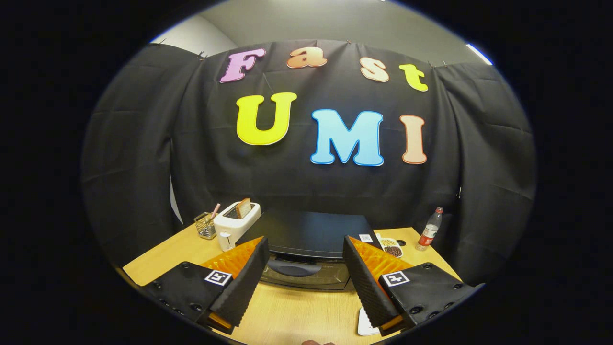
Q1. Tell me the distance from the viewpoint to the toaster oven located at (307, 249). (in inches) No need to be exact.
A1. Somewhere near 11 inches.

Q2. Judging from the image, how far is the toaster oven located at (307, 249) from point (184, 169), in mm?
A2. About 927 millimetres, straight-line.

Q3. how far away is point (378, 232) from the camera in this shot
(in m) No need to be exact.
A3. About 0.66 metres.

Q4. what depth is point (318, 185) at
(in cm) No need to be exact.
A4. Roughly 71 centimetres.

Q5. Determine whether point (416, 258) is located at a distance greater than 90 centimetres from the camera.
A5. no

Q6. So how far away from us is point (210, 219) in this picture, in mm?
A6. It's roughly 488 millimetres from the lens.

